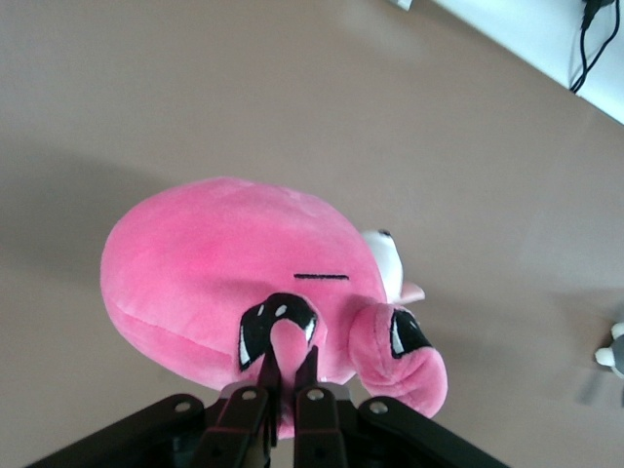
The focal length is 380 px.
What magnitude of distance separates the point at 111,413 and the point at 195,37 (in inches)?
21.15

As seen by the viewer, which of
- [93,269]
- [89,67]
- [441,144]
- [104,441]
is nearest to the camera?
[104,441]

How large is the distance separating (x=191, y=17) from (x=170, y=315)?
1.482 ft

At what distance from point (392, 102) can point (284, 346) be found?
0.53 metres

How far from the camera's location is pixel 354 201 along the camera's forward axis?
0.60 metres

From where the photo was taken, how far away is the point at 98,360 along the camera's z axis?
524 mm

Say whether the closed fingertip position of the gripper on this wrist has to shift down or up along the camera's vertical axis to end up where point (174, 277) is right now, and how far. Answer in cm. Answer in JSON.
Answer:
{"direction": "up", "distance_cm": 4.3}

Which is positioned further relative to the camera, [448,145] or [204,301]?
[448,145]

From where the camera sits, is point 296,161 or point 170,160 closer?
point 170,160

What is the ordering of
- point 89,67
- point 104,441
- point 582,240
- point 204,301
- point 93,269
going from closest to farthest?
1. point 104,441
2. point 204,301
3. point 89,67
4. point 93,269
5. point 582,240

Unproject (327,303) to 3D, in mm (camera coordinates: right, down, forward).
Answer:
(6, 32, 186)

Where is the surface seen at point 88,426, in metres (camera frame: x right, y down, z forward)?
(-0.324, 0.270, 0.536)

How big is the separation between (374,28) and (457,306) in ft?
1.64

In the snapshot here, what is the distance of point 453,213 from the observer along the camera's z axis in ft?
2.19

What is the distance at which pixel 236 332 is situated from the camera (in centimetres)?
17.1

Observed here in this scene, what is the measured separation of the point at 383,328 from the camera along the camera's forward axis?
17.3 centimetres

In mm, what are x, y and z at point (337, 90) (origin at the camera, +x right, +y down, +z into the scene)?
(34, -220, 561)

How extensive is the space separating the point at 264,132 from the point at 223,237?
377 millimetres

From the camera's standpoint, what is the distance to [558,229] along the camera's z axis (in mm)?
755

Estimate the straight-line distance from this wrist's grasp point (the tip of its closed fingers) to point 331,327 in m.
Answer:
0.03

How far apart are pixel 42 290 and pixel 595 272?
1015mm

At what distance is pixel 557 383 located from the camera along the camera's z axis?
83.6cm

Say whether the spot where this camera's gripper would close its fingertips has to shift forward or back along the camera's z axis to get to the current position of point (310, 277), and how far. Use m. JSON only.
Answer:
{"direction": "forward", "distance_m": 0.025}

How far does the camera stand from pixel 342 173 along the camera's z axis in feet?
1.93

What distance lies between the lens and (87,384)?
52.5 centimetres

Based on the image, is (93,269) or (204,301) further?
(93,269)

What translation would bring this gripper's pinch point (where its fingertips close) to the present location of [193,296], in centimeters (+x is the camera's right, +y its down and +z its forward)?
(-4.7, -3.4, 1.5)
